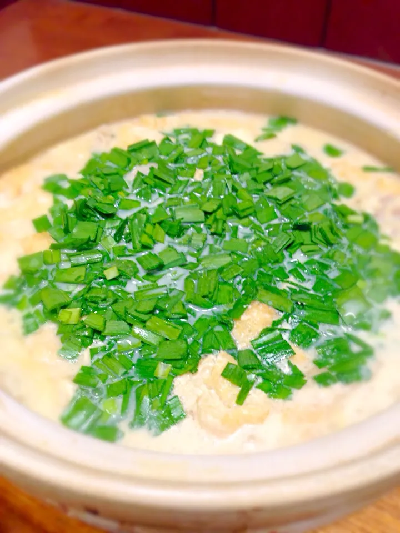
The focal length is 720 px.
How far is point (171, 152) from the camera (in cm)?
39.1
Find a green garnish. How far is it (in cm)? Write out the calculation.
Pixel: (377, 169)
Opposite edges: (362, 168), (394, 169)
Apparent span = √((394 − 362)² + (169 − 168)²) = 32 px
True span ≈ 1.7 cm
Distance = focal length × true span / apparent span = 720 × 1.7 / 32 = 38.2 cm
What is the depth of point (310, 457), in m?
0.27
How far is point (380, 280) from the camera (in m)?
0.34
